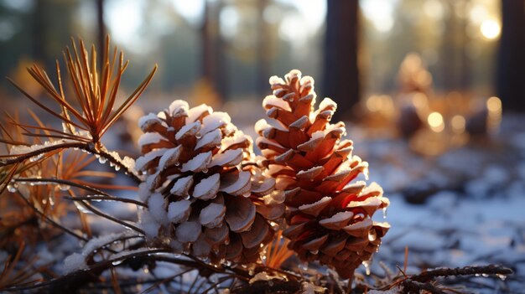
[request] What's the physical length of the snow-covered pine cone seen at (319,178), in cm?
[reply] roughly 8.6 centimetres
[request] distance from camera to the snow-covered pine cone seen at (319,178), in cm?
[reply] roughly 26.8 centimetres
